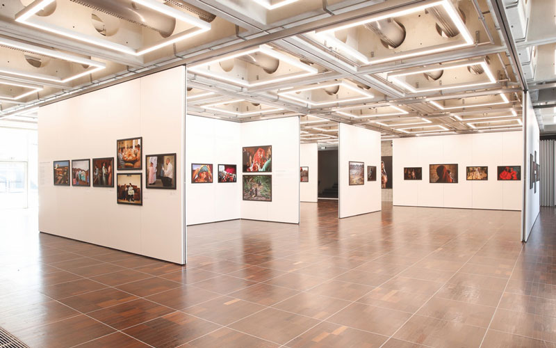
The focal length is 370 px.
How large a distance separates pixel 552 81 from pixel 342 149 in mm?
9626

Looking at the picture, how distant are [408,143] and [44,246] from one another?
23.5 metres

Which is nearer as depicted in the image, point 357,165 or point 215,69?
point 215,69

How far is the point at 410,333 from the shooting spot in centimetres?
520

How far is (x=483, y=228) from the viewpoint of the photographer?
15594 millimetres

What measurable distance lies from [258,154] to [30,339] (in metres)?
13.8

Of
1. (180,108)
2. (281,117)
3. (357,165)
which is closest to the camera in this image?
(180,108)

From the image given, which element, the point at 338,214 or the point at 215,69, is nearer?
the point at 215,69

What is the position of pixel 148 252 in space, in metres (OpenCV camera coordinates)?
(-3.59, 2.19, 10.16)

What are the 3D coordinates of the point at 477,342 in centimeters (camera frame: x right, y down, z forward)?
(267, 225, 491)

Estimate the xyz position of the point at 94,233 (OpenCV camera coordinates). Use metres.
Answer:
(-6.03, 1.95, 12.02)

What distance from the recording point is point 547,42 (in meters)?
8.17

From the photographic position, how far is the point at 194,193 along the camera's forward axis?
54.2ft

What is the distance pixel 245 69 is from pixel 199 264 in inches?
250

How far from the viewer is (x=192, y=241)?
12484 mm

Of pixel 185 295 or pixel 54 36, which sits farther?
pixel 54 36

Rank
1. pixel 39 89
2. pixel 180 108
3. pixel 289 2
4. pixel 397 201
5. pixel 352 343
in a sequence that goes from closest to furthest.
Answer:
1. pixel 352 343
2. pixel 289 2
3. pixel 180 108
4. pixel 39 89
5. pixel 397 201

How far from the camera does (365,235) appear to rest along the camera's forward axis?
1377 cm

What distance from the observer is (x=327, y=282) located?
7.71 metres

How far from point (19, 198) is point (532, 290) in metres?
28.8

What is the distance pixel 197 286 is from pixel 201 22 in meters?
5.20

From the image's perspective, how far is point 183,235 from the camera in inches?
366

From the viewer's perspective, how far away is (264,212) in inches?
719
